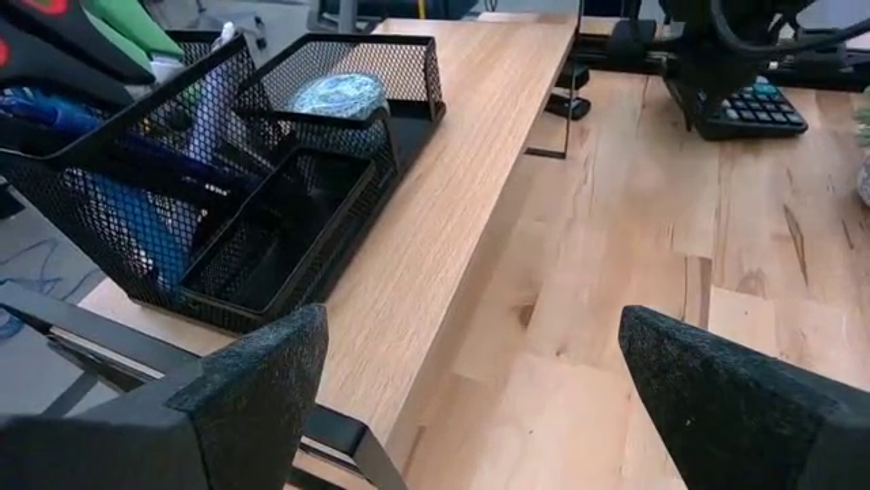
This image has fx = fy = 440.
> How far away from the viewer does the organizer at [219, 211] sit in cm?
22.0
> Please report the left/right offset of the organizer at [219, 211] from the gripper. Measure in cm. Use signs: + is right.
-12.0
